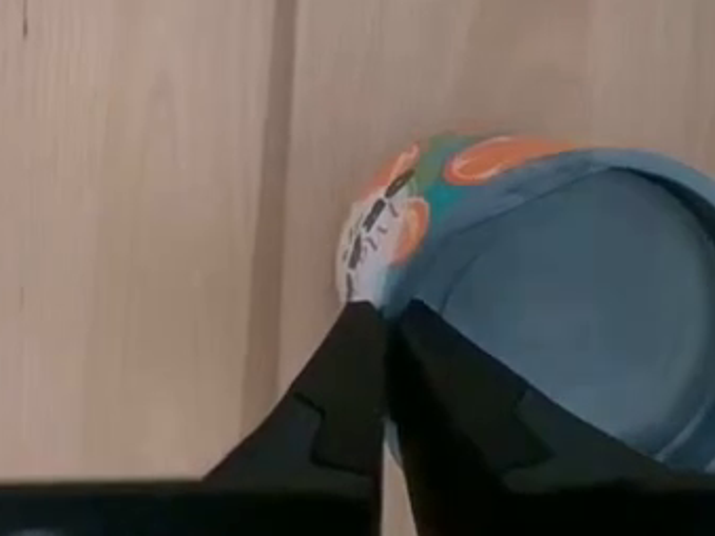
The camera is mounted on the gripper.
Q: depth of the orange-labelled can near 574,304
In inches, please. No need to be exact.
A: The camera is 5 inches from the orange-labelled can near 574,304.
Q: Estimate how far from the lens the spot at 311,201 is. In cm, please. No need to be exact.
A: Close to 16 centimetres.
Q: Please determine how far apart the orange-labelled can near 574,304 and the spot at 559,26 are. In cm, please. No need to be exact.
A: The distance is about 8 centimetres.
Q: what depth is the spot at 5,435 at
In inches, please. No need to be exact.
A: Maybe 8 inches.
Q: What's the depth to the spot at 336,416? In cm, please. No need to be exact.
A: About 7 centimetres.
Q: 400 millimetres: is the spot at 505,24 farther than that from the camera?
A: No.
